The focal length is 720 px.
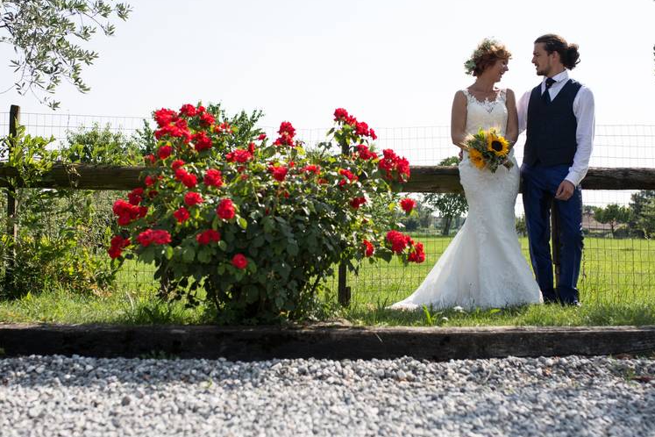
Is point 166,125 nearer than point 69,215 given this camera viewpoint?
Yes

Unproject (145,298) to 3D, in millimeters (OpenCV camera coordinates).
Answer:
(-1370, 605, 5471)

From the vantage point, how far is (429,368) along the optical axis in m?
3.87

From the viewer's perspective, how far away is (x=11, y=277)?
6.16 meters

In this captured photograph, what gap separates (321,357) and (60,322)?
1.69m

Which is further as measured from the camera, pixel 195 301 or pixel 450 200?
pixel 450 200

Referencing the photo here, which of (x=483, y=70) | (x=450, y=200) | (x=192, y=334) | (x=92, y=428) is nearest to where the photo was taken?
(x=92, y=428)

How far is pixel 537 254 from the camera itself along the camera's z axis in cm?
588

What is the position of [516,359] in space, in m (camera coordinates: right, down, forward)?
(1.05, 0.79, 4.03)

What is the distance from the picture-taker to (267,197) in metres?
4.24

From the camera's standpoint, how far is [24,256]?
6.19 m

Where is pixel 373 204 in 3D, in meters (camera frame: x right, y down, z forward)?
(0.31, -0.10, 4.73)

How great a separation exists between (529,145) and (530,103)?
0.34 m

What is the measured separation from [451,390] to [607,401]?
0.73 m

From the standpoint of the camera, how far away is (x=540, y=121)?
18.9 ft

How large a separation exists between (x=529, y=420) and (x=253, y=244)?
68.6 inches

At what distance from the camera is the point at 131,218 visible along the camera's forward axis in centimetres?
432

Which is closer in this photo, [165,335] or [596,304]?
[165,335]

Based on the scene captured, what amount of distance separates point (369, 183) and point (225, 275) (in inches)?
43.8

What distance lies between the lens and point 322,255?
4361 mm

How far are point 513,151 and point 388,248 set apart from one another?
196cm

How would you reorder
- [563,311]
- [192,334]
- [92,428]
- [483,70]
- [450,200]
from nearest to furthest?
[92,428]
[192,334]
[563,311]
[483,70]
[450,200]

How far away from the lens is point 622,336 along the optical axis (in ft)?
13.9
